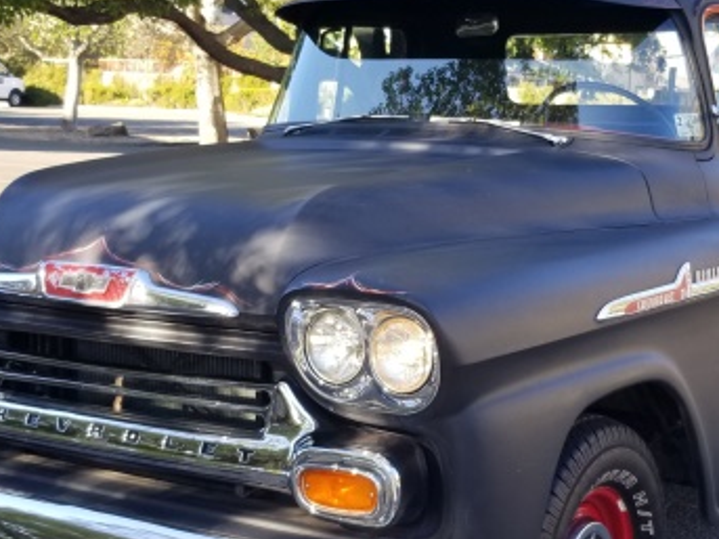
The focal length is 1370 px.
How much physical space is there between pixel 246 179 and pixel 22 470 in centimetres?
100

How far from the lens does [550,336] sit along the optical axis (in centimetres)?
311

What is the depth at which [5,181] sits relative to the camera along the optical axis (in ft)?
61.3

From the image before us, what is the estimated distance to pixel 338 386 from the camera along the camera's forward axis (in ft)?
9.76

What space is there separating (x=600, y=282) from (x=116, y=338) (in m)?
1.18

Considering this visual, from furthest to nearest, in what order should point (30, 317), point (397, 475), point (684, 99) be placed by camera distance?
point (684, 99), point (30, 317), point (397, 475)

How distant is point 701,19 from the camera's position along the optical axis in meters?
4.36

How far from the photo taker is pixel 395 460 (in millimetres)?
2937

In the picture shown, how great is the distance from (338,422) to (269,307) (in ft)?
1.00

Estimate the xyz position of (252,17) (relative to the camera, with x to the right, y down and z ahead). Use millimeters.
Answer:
(-974, -2301, 12585)

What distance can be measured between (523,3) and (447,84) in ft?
1.21

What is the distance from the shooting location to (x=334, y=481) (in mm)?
2964

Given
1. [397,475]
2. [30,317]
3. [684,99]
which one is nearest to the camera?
[397,475]

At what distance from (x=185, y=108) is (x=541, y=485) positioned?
179 feet

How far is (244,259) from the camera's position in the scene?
324 cm

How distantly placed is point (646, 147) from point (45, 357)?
1.91 meters

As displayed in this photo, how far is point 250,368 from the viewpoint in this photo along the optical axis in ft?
10.5

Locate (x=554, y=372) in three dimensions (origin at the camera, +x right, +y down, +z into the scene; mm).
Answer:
(454, 239, 3158)

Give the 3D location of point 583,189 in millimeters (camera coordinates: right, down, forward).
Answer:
(633, -225, 3829)

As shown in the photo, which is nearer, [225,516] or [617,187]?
[225,516]

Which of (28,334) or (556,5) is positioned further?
(556,5)

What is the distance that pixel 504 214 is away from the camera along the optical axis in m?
3.63

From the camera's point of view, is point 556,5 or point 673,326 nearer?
point 673,326
